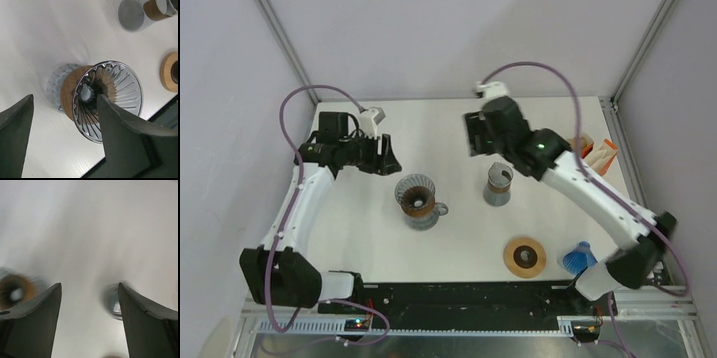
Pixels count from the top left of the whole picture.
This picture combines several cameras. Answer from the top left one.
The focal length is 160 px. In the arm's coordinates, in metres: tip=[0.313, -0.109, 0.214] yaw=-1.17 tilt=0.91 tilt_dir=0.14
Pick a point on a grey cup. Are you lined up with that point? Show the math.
Grey cup: at (136, 14)
Spot straight below the gripper: (35, 83)
Offset right in the image ≈ 0.216 m
Offset up in the image ≈ 0.149 m
Image right, in the arm's axes = (cos(yaw), sin(yaw)) = (cos(-1.17), sin(-1.17)) = (0.390, -0.921)
Image up, in the arm's axes = (-sin(yaw), cos(yaw)) = (0.921, 0.390)
Move = offset right × image right + offset up × image up = 0.216 × (0.390, -0.921) + 0.149 × (0.921, 0.390) = (0.221, -0.141) m
Target = tip + move = (0.313, -0.109) + (0.221, -0.141) = (0.534, -0.250) m
Distance to move = √(0.221² + (-0.141)²) = 0.262 m
Lined up (within 0.02 m)? 0.262 ≥ 0.02, so no
